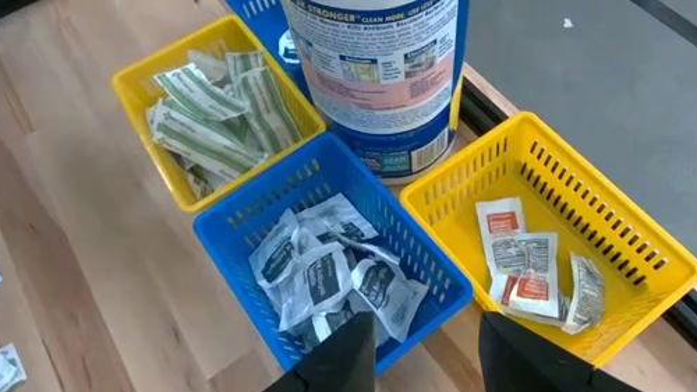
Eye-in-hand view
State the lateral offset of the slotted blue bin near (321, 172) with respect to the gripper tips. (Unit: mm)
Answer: left 61
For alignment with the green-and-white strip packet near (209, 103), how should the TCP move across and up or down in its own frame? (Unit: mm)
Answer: left 140, then up 41
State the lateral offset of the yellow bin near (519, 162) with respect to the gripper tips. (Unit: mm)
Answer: right 86
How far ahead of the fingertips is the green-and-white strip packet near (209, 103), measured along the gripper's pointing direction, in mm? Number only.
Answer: 242
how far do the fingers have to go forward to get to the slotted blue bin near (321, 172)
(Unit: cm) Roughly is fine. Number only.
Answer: 23
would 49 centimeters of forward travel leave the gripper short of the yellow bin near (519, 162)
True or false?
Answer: false
